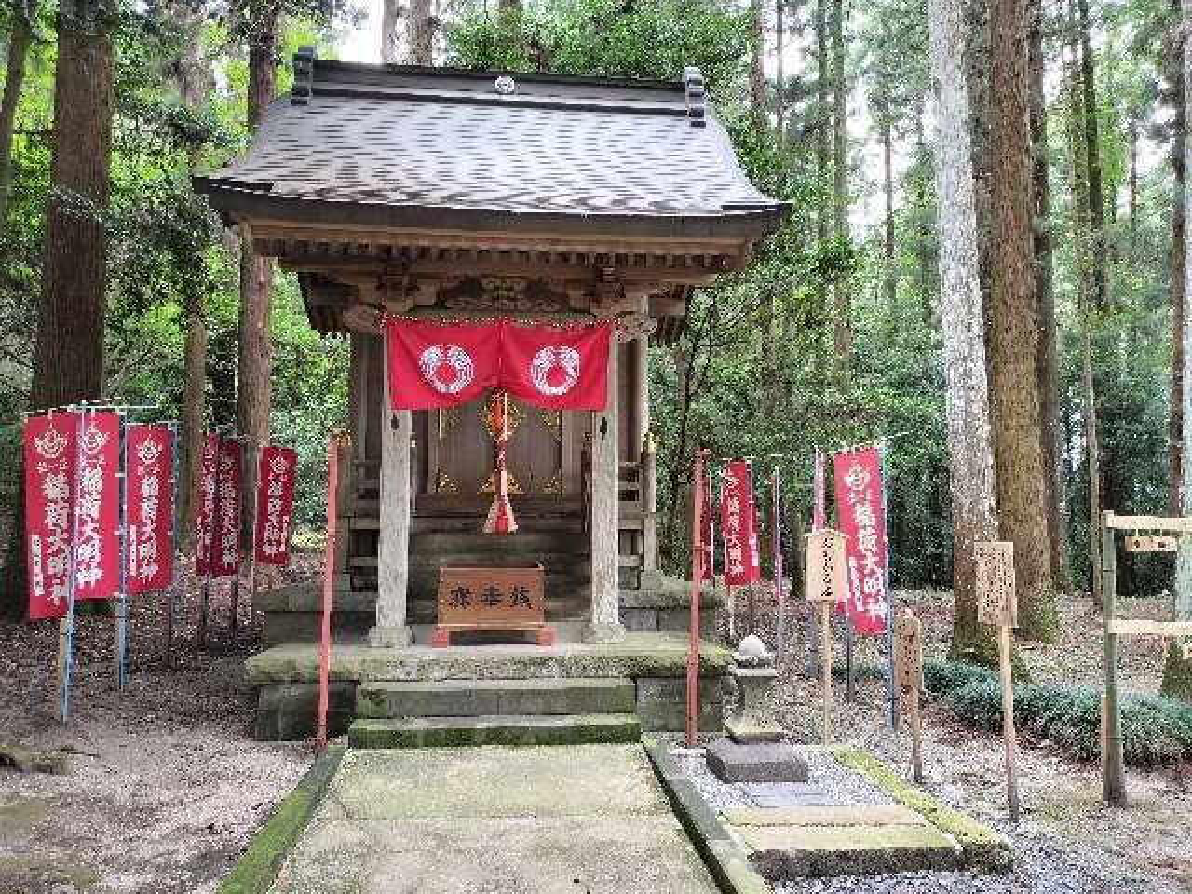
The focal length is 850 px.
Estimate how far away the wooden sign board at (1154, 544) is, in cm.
543.8
